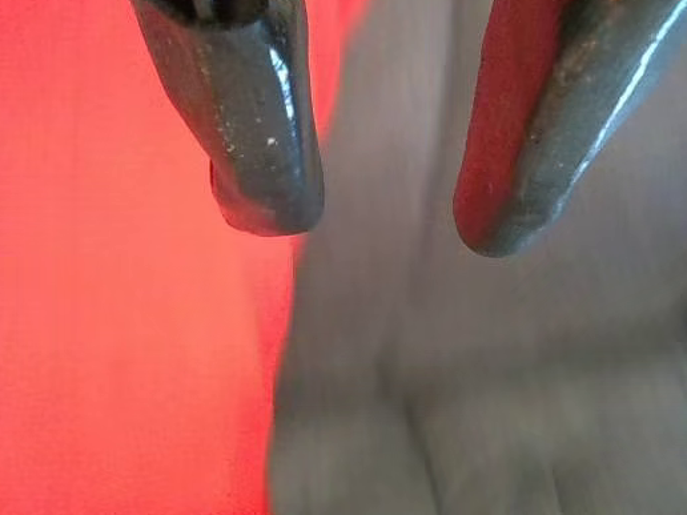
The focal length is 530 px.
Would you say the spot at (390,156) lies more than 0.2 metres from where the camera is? Yes.
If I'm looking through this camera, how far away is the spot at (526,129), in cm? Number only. 6.5
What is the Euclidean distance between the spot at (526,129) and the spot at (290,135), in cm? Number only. 3.0
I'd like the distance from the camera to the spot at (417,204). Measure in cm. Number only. 48.1
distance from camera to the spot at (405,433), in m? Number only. 0.627
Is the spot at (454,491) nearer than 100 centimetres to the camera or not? Yes.
